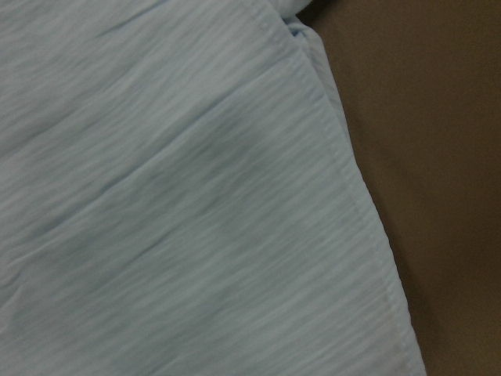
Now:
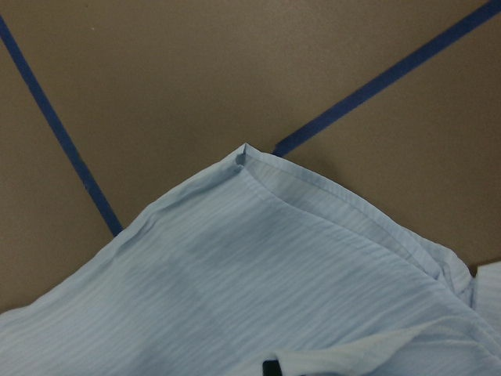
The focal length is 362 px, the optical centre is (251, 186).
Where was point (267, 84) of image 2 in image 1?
out of view
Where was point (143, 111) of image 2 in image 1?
out of view
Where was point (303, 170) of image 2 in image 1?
out of view
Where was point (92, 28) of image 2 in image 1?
out of view
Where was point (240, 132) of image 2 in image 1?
out of view
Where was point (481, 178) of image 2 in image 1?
out of view
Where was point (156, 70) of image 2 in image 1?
out of view
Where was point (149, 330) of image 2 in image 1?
out of view
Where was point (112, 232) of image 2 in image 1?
out of view
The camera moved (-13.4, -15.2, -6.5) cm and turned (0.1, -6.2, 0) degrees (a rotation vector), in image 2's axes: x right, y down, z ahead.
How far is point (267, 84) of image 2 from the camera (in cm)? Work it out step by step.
Match in image 1: out of view, so can't triangulate
Depth ≈ 25.7 cm
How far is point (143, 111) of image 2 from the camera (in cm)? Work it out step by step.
Match in image 1: out of view, so can't triangulate
Depth ≈ 27.3 cm
